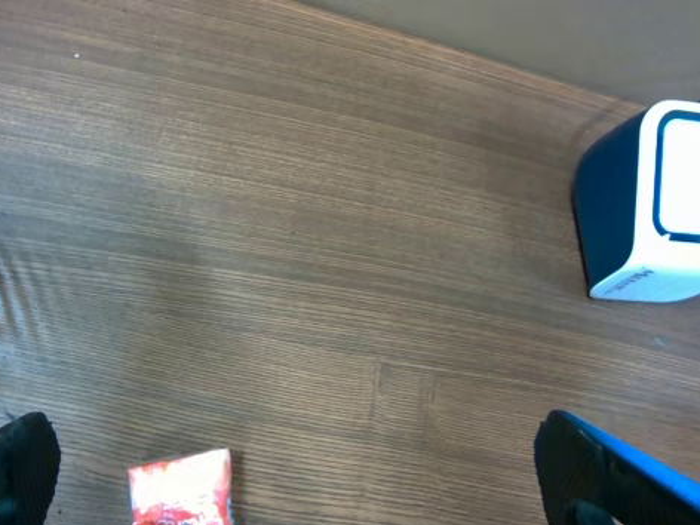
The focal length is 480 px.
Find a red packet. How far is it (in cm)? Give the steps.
Position in the image: (181, 491)
Opposite edges: (131, 495), (231, 491)
Size in the image = sqrt((231 - 131)^2 + (495 - 491)^2) = 100 px
Actual size ≈ 4.9 cm
Depth = focal length * actual size / size in the image = 480 * 4.9 / 100 = 23.5 cm
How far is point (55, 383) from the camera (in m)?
0.276
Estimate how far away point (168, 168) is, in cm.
33.3
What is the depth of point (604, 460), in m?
0.075
